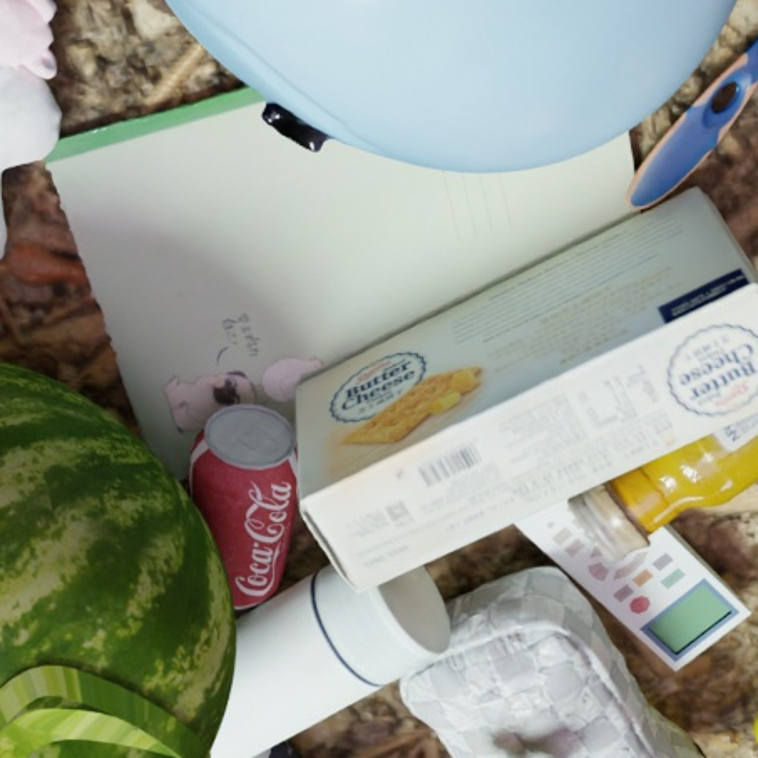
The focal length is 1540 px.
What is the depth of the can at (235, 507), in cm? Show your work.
Endpoints: (234, 404), (244, 611)
Real size ≈ 10.0 cm
Size in pixels = √((244 − 234)² + (611 − 404)²) = 207 px
Depth = focal length × real size / size in pixels = 1540 × 10.0 / 207 = 74.4 cm
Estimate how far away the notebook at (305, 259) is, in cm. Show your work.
Endpoints: (104, 319), (628, 134)
Real size ≈ 25.4 cm
Size in pixels = √((628 − 104)² + (319 − 134)²) = 556 px
Depth = focal length × real size / size in pixels = 1540 × 25.4 / 556 = 70.4 cm
